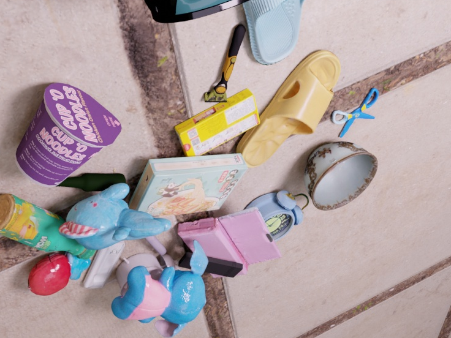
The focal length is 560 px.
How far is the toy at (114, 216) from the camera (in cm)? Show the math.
Edges: (59, 230), (171, 223)
Actual size parallel to the image plane: about 19.1 cm
Size in pixels = sqrt((171 - 59)^2 + (230 - 223)^2) = 112 px
Distance from the camera = focal length * actual size / size in pixels = 560 * 19.1 / 112 = 95.5 cm
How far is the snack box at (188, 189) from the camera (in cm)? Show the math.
Edges: (134, 189), (238, 182)
Actual size parallel to the image plane: about 19.5 cm
Size in pixels = sqrt((238 - 134)^2 + (189 - 182)^2) = 104 px
Distance from the camera = focal length * actual size / size in pixels = 560 * 19.5 / 104 = 105.0 cm
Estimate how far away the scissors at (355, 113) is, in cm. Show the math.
Edges: (331, 121), (379, 93)
Actual size parallel to the image plane: about 11.6 cm
Size in pixels = sqrt((379 - 331)^2 + (121 - 93)^2) = 56 px
Distance from the camera = focal length * actual size / size in pixels = 560 * 11.6 / 56 = 116.0 cm
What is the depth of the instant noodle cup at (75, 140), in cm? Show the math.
Edges: (90, 95), (34, 180)
Actual size parallel to the image plane: about 15.3 cm
Size in pixels = sqrt((90 - 34)^2 + (180 - 95)^2) = 102 px
Distance from the camera = focal length * actual size / size in pixels = 560 * 15.3 / 102 = 84.0 cm
